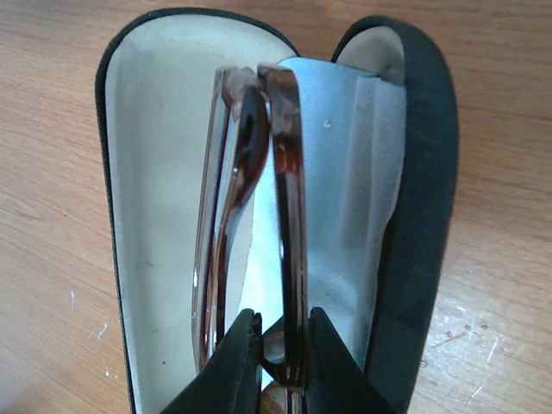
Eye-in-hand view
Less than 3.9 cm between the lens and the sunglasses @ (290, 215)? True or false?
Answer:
false
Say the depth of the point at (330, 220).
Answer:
10.2 cm
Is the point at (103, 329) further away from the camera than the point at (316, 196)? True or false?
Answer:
true
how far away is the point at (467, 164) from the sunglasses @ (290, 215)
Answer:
5.5 cm
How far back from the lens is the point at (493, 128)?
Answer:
8.9 cm
